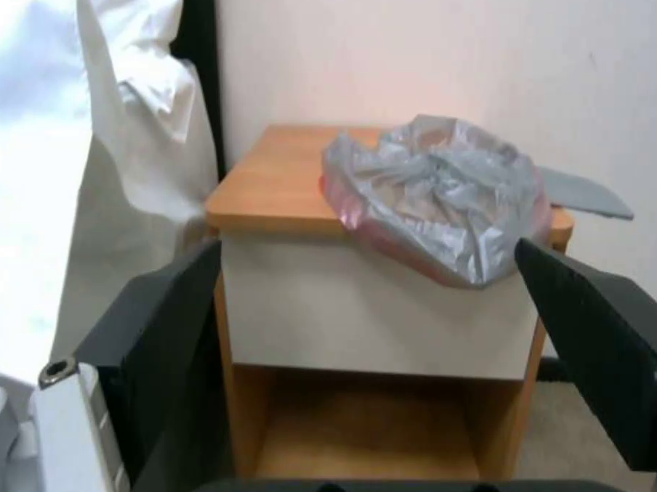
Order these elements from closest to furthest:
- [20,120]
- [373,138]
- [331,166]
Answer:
[20,120]
[331,166]
[373,138]

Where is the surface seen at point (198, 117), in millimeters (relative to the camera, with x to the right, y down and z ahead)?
(-203, -152, 561)

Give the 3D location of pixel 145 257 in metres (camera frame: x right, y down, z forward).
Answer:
(-0.127, 0.006, 0.251)

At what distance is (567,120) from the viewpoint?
2.057ft

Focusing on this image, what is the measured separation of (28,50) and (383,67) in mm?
582

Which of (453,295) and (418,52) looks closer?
(453,295)

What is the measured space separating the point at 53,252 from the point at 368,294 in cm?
31.7

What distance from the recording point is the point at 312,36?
62.0 cm

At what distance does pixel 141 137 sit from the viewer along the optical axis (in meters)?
0.404

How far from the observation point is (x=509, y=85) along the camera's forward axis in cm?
61.7

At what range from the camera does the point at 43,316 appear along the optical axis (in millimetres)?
116

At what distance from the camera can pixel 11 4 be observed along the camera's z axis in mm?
111

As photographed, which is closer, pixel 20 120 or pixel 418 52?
pixel 20 120

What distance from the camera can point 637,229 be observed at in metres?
0.681

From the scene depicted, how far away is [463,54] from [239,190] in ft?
1.429

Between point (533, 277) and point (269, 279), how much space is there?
321 mm

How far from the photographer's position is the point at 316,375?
2.424 feet

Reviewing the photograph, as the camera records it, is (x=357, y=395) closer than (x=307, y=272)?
No

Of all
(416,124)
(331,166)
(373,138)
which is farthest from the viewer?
(373,138)

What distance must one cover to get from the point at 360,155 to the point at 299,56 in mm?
290

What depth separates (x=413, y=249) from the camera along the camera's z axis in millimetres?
319

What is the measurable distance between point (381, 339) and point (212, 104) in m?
0.445

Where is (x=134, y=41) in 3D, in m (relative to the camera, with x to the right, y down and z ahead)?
(-0.244, -0.193, 0.447)
